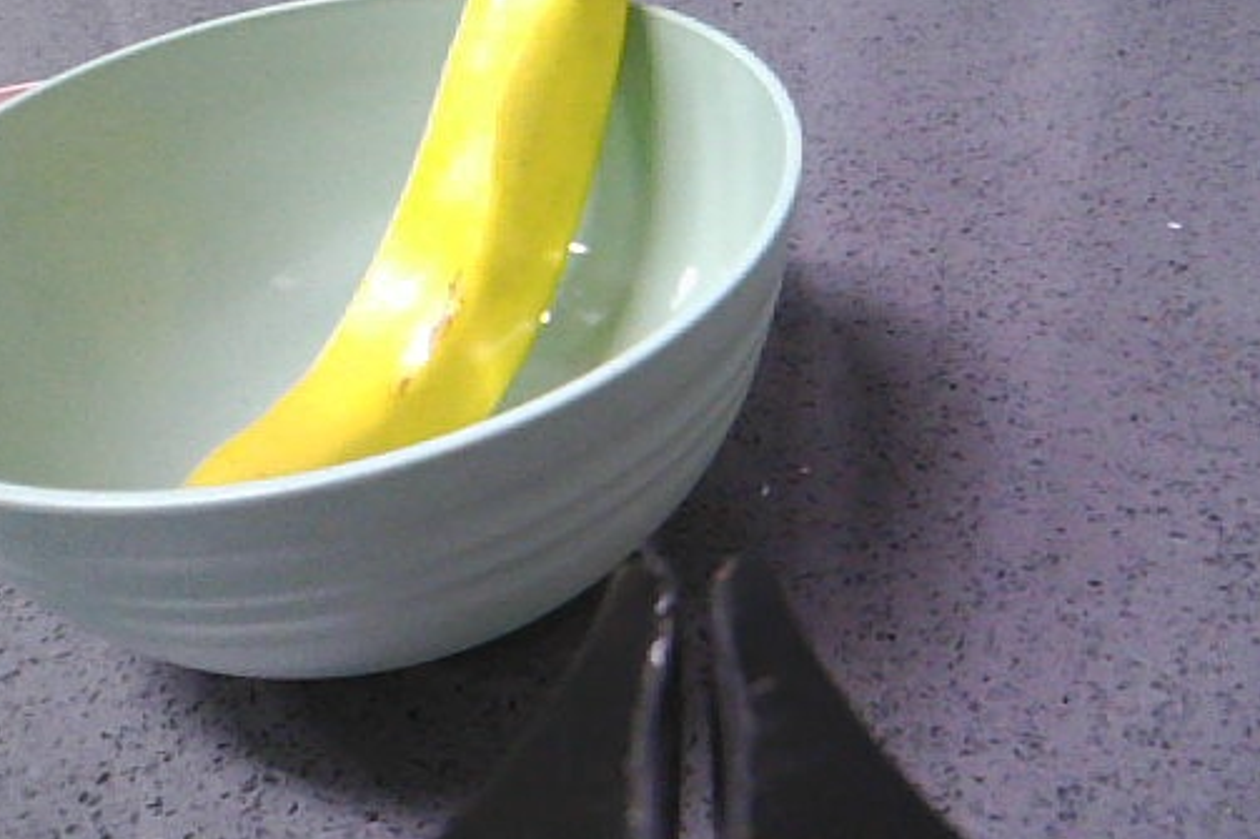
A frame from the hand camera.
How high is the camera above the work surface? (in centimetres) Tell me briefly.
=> It's 21.1cm up.
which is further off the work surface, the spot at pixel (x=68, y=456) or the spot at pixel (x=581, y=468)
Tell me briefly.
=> The spot at pixel (x=581, y=468) is higher.
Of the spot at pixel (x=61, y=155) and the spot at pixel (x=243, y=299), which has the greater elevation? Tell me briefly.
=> The spot at pixel (x=61, y=155) is higher.
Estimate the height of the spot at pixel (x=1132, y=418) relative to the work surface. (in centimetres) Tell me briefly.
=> Its height is 0.0cm.
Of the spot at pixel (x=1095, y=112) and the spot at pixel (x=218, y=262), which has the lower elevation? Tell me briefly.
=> The spot at pixel (x=1095, y=112) is lower.
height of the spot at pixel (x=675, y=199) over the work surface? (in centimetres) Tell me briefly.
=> Its height is 5.3cm.
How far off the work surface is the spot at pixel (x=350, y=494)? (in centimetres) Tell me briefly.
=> Its height is 9.0cm.
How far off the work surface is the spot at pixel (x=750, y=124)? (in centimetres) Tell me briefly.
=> Its height is 8.5cm.
